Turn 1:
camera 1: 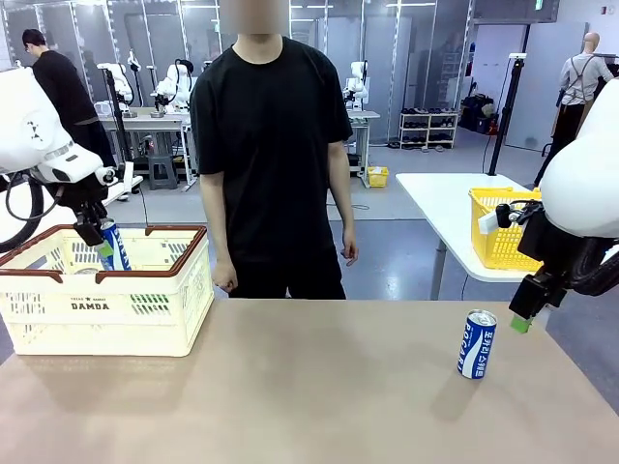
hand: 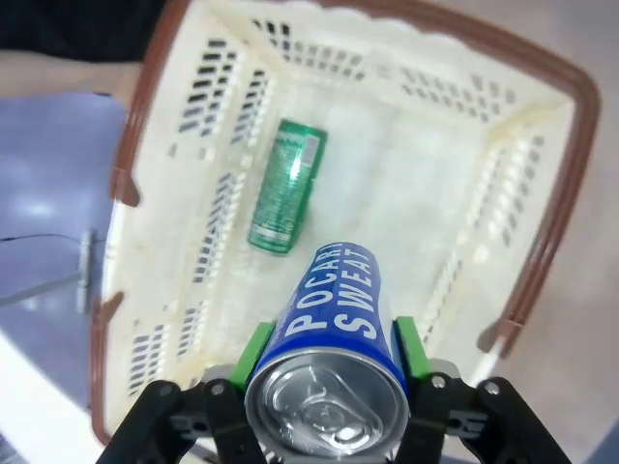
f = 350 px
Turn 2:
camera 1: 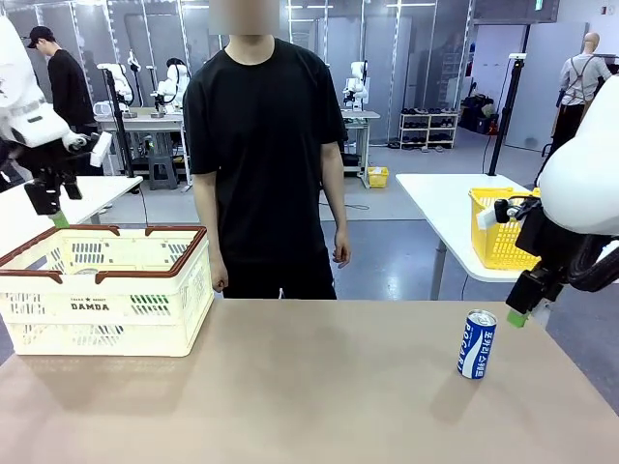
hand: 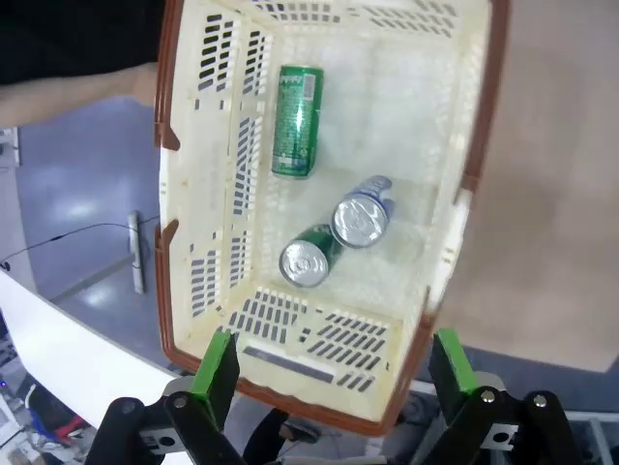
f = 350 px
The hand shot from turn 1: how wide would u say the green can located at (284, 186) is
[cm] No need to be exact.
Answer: 5 cm
